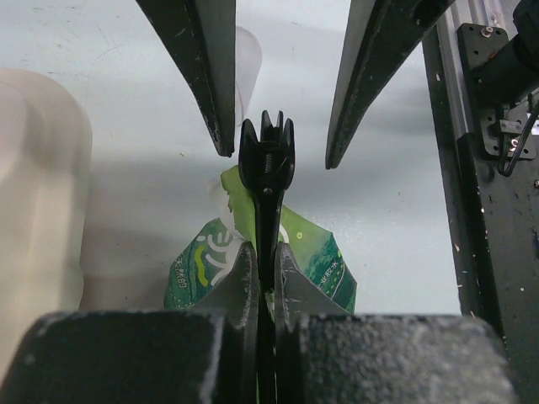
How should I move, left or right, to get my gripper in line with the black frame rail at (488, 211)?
Right, as far as I can tell.
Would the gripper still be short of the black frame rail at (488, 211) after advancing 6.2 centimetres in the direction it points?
yes
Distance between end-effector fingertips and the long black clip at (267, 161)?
About 3.7 centimetres straight-line.
